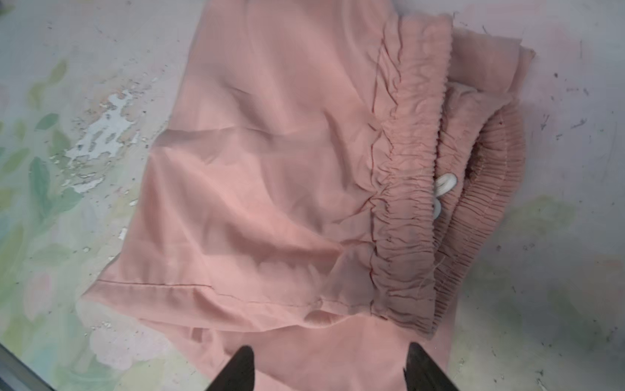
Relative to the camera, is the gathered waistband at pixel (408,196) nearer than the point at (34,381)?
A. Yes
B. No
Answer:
A
